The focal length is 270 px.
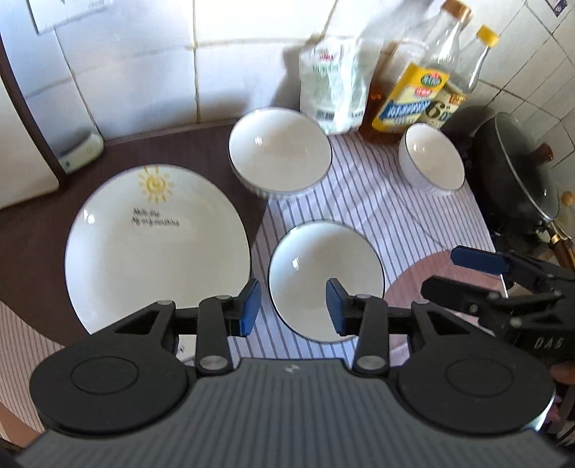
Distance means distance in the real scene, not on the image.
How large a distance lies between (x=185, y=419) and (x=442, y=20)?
38.9 cm

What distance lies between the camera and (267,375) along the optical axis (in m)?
0.057

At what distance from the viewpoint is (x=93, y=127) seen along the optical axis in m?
0.280

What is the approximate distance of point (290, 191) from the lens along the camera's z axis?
0.905 ft

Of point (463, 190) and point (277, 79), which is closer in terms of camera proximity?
point (277, 79)

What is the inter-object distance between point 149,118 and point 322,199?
0.260 meters

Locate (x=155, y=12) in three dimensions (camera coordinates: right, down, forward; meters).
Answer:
(-0.131, -0.207, 0.177)

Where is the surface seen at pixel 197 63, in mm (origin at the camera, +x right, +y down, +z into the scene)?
(-106, -187, 261)

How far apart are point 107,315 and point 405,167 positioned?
413 mm

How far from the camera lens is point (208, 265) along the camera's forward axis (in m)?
0.267

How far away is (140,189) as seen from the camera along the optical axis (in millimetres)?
263

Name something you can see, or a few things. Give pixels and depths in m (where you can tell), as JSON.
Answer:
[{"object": "striped cloth", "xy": [377, 216], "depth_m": 0.357}, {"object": "yellow sun", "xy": [156, 185], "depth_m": 0.268}, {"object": "glass lid", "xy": [518, 173]}]

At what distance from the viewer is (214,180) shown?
325 millimetres

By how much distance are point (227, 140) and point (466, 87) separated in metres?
0.365

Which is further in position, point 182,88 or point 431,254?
point 431,254

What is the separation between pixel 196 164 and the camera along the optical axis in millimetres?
327

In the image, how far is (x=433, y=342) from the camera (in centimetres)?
6.4

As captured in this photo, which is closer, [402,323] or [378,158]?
[402,323]
